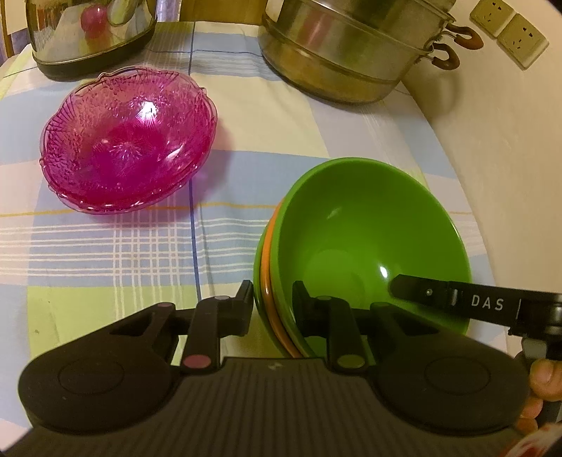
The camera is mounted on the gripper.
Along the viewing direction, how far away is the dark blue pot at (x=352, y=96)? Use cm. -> Dark blue pot not found
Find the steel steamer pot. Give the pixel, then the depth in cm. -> (x=348, y=53), 28.0 cm
